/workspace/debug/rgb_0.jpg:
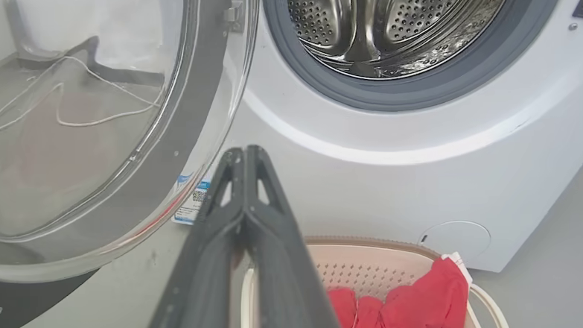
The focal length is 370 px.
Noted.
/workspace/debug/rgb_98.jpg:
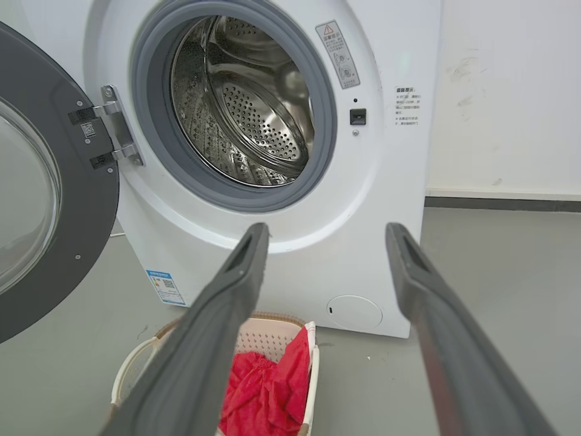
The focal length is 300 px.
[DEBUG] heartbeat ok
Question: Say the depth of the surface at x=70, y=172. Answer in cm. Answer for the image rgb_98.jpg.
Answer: It's roughly 48.1 cm from the lens.

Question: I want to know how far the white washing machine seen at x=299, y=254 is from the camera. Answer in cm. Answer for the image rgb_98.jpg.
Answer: Maybe 55.5 cm.

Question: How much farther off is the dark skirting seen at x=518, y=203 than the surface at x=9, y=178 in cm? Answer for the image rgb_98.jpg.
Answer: By about 50.1 cm.

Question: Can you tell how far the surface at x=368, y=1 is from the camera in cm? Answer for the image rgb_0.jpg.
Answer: Its depth is about 79.4 cm.

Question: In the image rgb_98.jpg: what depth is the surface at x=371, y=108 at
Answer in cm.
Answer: Somewhere near 39.2 cm.

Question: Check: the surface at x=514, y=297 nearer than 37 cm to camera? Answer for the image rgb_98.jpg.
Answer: No.

